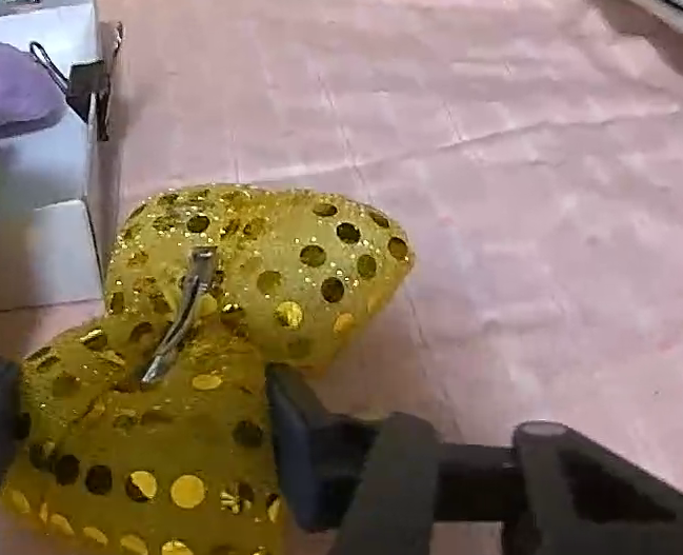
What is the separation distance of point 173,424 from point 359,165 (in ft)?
0.569

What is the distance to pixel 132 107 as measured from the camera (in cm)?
32.2

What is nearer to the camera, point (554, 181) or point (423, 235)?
point (423, 235)

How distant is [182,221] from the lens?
0.163 meters

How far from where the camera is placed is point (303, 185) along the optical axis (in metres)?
0.271

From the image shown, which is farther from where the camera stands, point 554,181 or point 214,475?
point 554,181

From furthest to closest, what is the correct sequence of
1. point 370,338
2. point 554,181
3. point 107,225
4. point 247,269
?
point 554,181 > point 107,225 > point 370,338 > point 247,269

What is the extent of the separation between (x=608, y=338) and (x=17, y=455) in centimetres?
15.6

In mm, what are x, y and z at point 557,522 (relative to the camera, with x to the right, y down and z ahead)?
(23, 25, 75)

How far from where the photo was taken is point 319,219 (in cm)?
16.4

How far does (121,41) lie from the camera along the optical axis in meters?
0.387

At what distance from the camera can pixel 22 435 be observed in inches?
4.79

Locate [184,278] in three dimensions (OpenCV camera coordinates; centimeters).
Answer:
(-3.0, 0.0, 14.9)

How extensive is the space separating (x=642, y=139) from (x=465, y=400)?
0.516 feet

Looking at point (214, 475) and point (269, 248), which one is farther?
point (269, 248)

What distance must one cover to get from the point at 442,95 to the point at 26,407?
24.5cm

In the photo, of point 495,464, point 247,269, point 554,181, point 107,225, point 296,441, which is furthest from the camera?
point 554,181

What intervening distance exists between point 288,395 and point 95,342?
1.54 inches

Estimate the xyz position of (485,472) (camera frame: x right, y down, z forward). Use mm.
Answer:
(18, 23, 92)

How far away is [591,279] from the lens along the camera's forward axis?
0.751ft

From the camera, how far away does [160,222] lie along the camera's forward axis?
0.540ft

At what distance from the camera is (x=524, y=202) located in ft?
0.858

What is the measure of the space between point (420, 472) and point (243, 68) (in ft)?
0.967
